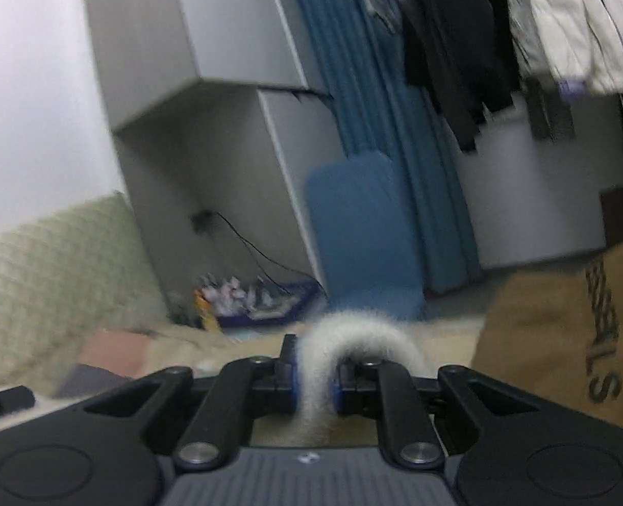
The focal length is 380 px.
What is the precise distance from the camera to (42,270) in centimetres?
88.0

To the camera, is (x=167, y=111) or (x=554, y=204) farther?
(x=554, y=204)

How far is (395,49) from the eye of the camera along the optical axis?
1734mm

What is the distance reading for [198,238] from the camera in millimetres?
1525

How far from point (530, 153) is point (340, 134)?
1022 millimetres

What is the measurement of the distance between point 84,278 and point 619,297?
4.101ft

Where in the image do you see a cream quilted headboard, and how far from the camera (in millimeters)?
[9,295], 776 millimeters

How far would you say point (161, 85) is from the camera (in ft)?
3.495

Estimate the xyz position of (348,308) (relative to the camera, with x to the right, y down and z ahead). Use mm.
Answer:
(131, 194, 1322)

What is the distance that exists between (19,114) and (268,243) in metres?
1.086

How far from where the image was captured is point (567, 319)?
0.433 meters

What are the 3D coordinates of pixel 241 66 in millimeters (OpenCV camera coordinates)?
(-250, -666, 1219)

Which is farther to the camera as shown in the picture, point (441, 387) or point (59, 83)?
point (59, 83)

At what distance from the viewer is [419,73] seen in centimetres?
146.4

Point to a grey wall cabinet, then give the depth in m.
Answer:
(203, 15), 1.056 m

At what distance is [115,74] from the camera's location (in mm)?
1117

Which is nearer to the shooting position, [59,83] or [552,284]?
[552,284]

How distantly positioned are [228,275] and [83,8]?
133.7 centimetres

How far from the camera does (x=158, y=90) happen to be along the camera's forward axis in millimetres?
1075
